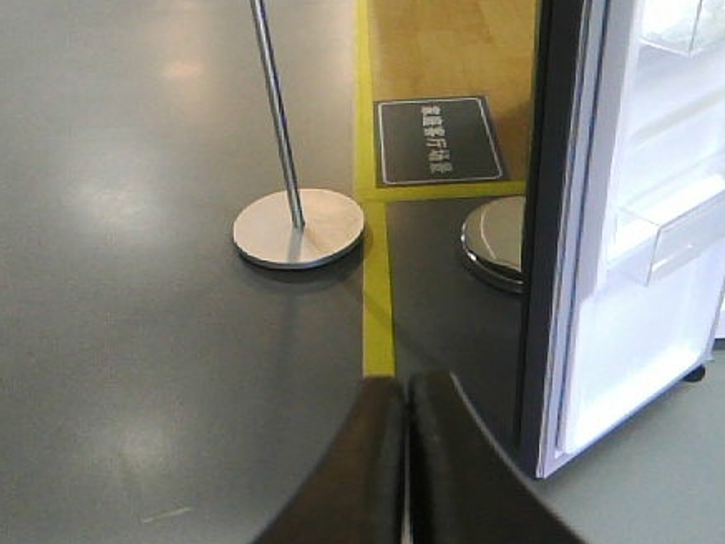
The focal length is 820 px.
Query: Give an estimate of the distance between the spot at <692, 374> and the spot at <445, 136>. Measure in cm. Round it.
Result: ~93 centimeters
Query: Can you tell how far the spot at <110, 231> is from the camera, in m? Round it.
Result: ~1.79 meters
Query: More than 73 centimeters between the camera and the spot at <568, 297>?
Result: Yep
